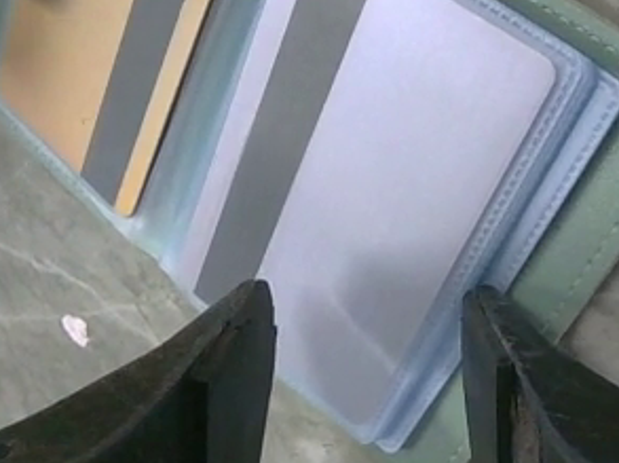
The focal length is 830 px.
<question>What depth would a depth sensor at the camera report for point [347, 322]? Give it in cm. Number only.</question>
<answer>16.5</answer>
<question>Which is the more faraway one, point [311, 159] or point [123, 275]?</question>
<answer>point [123, 275]</answer>
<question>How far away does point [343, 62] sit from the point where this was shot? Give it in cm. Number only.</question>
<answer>14.8</answer>
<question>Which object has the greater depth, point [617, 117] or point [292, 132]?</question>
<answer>point [292, 132]</answer>
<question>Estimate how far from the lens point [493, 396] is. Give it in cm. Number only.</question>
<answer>11.1</answer>
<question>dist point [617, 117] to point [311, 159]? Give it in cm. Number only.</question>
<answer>5.7</answer>
